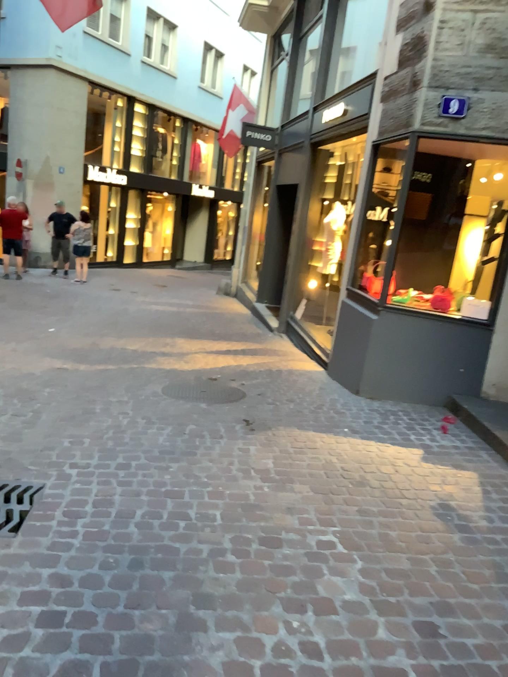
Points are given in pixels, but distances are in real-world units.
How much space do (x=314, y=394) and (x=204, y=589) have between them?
3.01 m

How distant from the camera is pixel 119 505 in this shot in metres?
2.53

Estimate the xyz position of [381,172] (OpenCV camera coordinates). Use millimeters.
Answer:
(1125, -1400, 4965)

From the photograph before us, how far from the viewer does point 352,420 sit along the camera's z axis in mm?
4211

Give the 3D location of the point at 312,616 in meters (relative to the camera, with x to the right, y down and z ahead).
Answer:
(0.20, 0.95, 1.88)

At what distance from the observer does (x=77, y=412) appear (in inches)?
148

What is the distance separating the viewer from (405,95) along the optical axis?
4762 mm

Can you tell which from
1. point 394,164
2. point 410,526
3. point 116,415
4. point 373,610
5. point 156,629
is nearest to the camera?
point 156,629

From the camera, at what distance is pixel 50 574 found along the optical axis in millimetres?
1978

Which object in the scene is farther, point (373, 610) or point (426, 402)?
point (426, 402)

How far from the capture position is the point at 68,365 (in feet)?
16.2

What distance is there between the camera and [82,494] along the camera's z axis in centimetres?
261

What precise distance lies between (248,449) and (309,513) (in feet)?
2.73

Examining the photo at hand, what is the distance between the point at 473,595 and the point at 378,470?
1.16 m

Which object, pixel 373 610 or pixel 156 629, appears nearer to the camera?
pixel 156 629

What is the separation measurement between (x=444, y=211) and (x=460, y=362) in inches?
49.1

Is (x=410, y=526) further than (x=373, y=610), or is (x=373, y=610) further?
(x=410, y=526)

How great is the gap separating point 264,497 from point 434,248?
2.86m

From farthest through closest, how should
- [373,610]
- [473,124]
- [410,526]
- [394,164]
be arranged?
1. [394,164]
2. [473,124]
3. [410,526]
4. [373,610]

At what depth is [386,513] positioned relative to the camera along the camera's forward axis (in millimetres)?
2715

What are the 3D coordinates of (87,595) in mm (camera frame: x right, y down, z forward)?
(-551, 878, 1878)

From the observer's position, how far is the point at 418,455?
11.7 feet

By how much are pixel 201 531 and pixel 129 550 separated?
32cm
